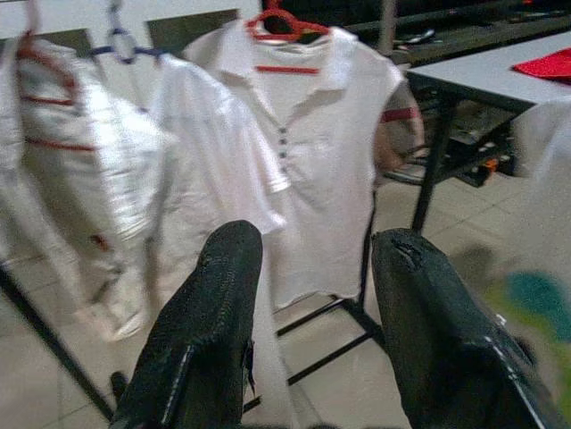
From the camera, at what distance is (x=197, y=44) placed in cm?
57.6

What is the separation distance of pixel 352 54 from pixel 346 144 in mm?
141

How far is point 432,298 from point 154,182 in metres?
0.423

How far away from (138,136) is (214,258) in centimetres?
38.5

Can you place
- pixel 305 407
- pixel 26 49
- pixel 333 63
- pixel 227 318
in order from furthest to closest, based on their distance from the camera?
pixel 305 407 → pixel 333 63 → pixel 26 49 → pixel 227 318

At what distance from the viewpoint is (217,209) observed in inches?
19.82

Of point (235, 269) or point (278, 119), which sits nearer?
point (235, 269)

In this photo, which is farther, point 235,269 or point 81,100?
point 81,100

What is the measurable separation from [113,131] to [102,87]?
53 millimetres

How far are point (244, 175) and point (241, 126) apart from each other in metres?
0.064

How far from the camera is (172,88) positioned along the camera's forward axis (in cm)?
44.9

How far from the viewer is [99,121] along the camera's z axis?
1.349 ft

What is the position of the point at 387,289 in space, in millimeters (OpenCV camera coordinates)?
(24, 18, 87)

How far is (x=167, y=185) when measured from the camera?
1.502ft

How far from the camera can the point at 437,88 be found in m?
0.678

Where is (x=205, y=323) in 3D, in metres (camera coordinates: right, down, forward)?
(-0.014, 0.018, 0.062)

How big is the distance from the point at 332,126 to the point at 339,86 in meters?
0.070

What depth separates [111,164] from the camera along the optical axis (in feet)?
1.323

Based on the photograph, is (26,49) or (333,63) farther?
(333,63)

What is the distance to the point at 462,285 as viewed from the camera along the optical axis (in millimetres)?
69

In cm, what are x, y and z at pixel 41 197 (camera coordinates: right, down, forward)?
(-33.4, -2.5, 48.5)

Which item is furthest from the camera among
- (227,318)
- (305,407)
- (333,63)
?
(305,407)

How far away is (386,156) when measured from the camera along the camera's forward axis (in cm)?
60.2
